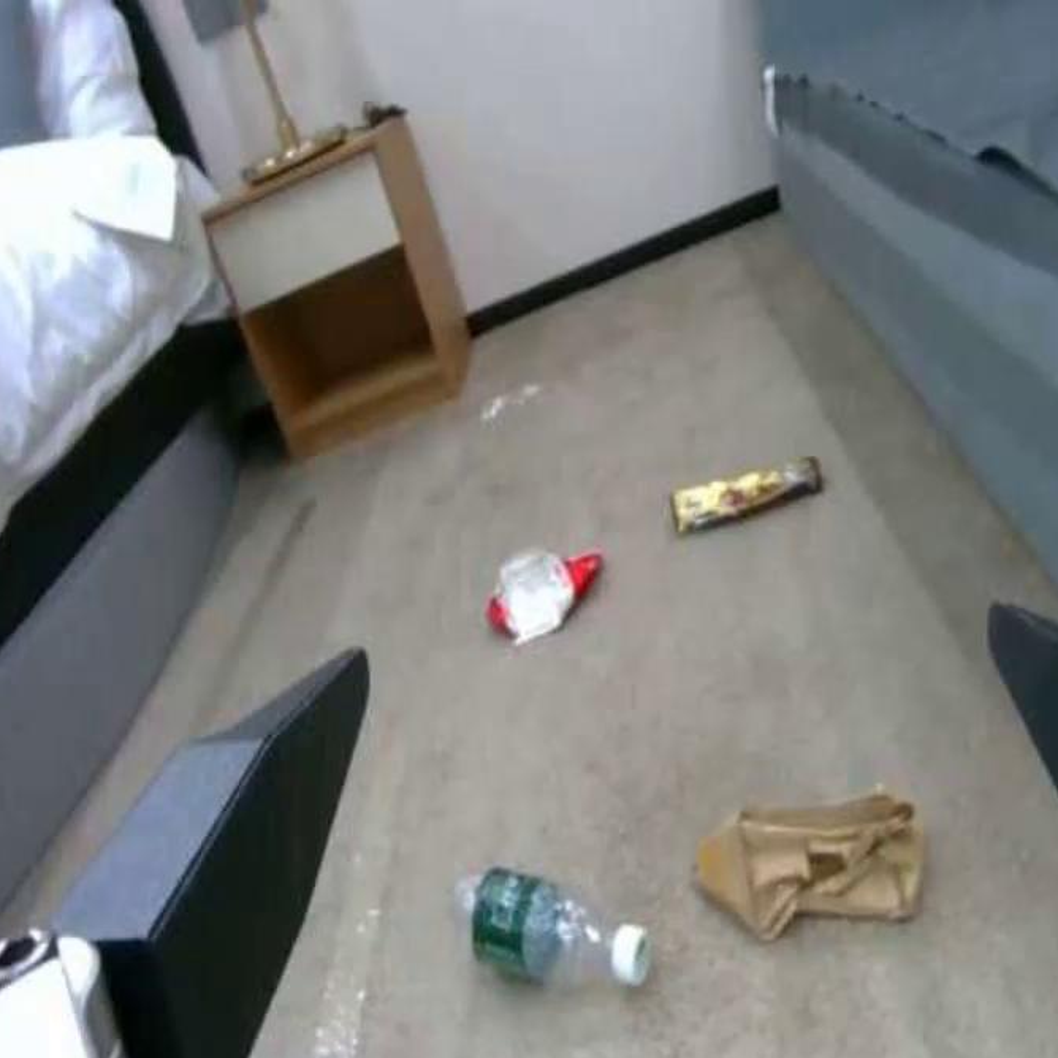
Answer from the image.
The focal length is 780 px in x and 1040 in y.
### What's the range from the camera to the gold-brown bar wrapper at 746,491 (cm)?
Maybe 105.2cm.

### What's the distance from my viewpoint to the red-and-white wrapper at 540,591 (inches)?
Its depth is about 40.0in.

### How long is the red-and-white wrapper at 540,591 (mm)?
It comes to about 122mm.

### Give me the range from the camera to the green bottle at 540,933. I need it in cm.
Somewhere near 62.8cm.

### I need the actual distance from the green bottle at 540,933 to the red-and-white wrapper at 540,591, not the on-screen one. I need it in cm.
Somewhere around 43.7cm.

